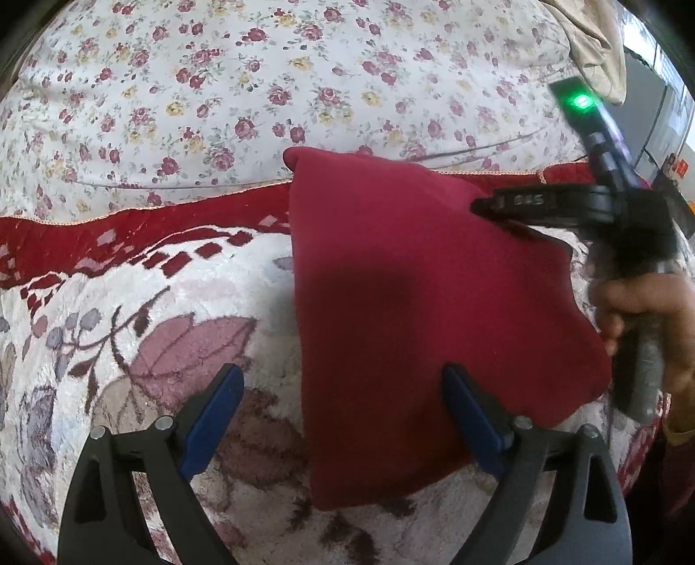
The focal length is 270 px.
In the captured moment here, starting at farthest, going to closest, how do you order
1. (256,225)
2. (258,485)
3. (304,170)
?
1. (256,225)
2. (304,170)
3. (258,485)

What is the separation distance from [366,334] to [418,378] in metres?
0.03

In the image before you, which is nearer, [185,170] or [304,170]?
[304,170]

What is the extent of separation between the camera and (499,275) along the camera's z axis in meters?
0.14

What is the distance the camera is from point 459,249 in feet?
0.47

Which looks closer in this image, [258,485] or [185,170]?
[258,485]

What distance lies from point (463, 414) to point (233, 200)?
31.3 cm

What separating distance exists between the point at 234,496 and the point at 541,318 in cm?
19.1

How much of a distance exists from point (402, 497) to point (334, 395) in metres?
0.07

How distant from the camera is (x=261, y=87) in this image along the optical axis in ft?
0.82

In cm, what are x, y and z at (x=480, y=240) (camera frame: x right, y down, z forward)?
(8.4, -3.1, 14.8)

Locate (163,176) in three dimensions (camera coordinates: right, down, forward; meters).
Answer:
(-0.239, -0.152, 0.270)

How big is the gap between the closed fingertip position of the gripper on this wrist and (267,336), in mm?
56

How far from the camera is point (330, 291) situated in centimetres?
13.2

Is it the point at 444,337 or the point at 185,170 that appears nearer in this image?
the point at 444,337

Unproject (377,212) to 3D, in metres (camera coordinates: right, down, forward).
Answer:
(0.020, -0.047, 0.156)

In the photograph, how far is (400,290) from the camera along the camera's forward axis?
0.418ft

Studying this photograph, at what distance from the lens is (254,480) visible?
4.03 inches

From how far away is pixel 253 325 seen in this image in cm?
16.4

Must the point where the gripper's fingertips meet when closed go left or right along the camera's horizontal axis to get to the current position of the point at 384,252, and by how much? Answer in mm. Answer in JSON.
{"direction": "right", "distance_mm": 22}

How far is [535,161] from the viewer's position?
1.239 feet

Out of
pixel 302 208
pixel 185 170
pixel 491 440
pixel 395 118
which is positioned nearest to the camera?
pixel 491 440

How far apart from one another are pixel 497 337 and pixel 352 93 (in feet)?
1.09

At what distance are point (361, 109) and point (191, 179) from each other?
24.1cm

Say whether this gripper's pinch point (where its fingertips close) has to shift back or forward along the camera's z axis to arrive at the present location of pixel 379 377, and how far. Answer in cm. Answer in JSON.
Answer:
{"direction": "back", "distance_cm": 2.2}

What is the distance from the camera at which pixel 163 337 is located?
0.496ft

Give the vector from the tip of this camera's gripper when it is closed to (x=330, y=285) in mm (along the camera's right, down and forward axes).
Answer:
(-7, -38, 4)
